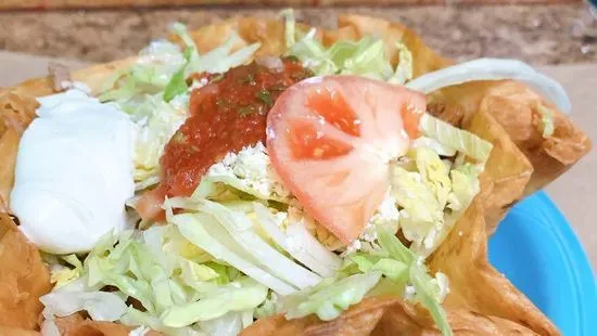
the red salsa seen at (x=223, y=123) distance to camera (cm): 48
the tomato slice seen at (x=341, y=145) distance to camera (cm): 47
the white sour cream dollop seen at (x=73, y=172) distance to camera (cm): 46
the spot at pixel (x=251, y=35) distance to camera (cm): 56
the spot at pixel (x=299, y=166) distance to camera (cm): 46
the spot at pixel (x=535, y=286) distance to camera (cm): 52
